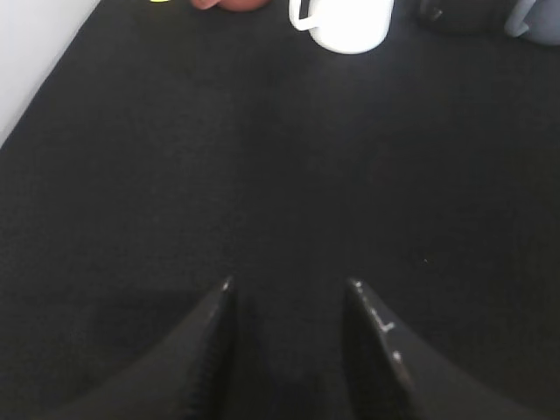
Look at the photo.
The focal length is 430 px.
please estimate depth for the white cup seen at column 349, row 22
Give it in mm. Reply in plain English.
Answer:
The camera is 422mm from the white cup seen at column 349, row 22.
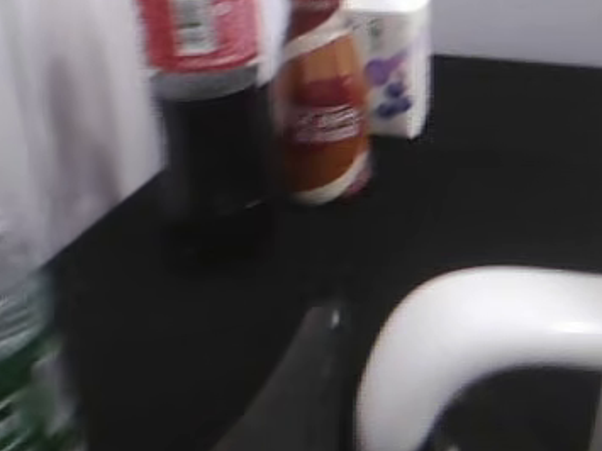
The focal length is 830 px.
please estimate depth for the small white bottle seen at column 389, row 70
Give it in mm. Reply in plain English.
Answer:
The camera is 523mm from the small white bottle seen at column 389, row 70.
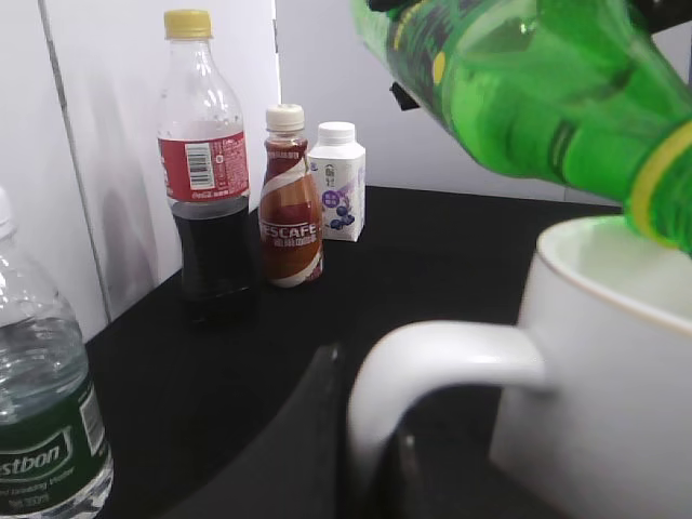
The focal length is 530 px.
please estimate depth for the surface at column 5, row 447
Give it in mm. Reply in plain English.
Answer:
The camera is 210mm from the surface at column 5, row 447.
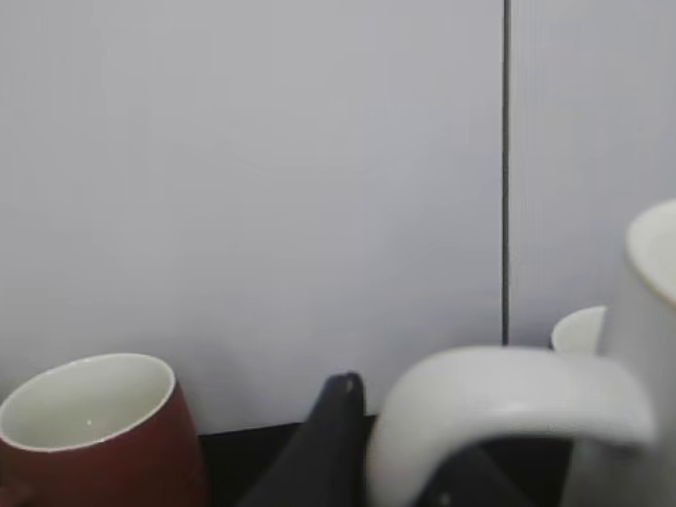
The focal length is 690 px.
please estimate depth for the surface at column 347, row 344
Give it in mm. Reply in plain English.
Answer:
The camera is 447mm from the surface at column 347, row 344.
